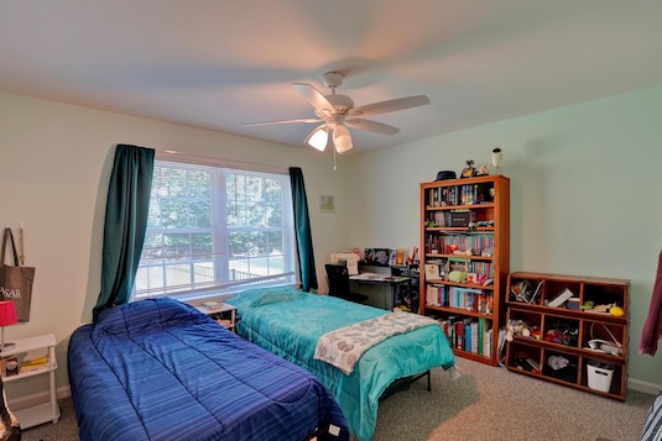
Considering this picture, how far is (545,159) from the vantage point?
11.2 feet

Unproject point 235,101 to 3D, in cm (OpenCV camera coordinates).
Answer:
(-83, -102, 285)

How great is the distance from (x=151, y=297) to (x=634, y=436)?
4062mm

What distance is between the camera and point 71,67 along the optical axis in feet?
7.10

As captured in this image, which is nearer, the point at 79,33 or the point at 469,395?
the point at 79,33

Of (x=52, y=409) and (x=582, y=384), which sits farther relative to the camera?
(x=582, y=384)

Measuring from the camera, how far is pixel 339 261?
4.78 m

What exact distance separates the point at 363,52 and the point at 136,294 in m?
2.99

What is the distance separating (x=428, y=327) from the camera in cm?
276

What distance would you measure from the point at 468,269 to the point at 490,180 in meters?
0.98

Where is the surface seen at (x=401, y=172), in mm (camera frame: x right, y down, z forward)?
(935, -635, 4537)

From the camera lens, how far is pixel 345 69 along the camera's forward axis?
2339mm

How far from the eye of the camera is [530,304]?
3.21 metres

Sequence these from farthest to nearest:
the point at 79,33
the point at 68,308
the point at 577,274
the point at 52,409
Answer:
the point at 577,274, the point at 68,308, the point at 52,409, the point at 79,33

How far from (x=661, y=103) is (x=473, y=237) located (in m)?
1.80

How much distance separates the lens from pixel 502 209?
3493mm

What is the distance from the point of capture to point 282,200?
175 inches

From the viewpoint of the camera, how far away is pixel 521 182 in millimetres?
3570

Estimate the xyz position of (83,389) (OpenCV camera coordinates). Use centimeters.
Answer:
(-145, 99, 180)

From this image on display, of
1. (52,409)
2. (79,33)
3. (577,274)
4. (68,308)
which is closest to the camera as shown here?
(79,33)

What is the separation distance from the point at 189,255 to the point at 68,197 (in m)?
1.22

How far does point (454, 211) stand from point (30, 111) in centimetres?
409

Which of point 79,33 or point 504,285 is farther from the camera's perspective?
point 504,285
